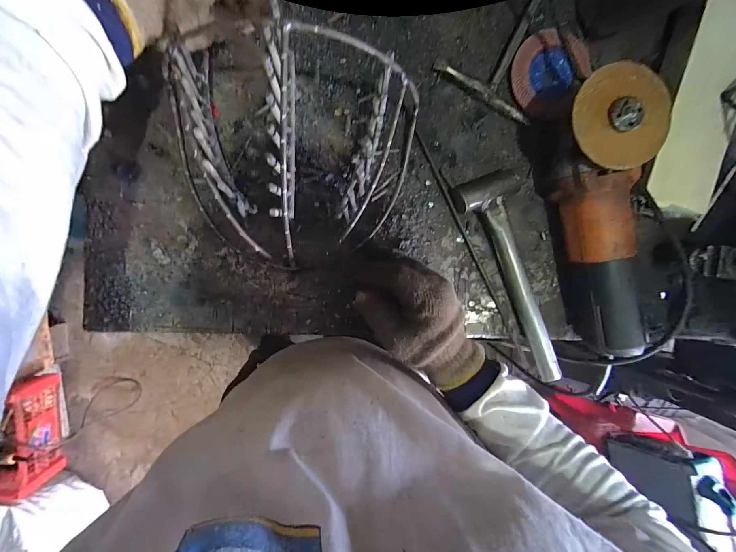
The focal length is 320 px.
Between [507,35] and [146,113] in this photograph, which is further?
[507,35]

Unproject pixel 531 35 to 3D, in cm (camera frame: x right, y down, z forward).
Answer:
(18.1, -26.6, 35.3)

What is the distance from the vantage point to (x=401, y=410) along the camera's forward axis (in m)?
0.260

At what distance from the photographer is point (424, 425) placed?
0.826ft

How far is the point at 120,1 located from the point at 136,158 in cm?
14.7

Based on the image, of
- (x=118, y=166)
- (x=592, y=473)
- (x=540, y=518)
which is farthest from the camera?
(x=118, y=166)

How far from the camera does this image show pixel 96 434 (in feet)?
3.707

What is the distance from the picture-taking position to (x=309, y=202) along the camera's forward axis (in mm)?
350

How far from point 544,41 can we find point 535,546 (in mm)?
458

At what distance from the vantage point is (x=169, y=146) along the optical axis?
326mm

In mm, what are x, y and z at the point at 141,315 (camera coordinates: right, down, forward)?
(-233, 41, 329)

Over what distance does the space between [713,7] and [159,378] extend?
160.1 cm

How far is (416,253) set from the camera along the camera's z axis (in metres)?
0.371

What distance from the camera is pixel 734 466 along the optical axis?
37.21 inches

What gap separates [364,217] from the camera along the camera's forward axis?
359mm

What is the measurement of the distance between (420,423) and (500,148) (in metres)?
0.315

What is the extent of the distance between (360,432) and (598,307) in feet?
0.934

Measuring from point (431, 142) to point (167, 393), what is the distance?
1.343 metres

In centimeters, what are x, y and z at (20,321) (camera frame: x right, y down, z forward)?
(-19.0, 2.5, 17.5)

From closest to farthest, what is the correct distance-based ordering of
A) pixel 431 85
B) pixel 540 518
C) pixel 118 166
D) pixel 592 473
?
pixel 540 518 → pixel 592 473 → pixel 118 166 → pixel 431 85

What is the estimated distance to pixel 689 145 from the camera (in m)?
0.354

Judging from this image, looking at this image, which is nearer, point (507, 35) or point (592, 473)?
point (592, 473)

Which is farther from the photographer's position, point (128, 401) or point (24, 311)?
point (128, 401)
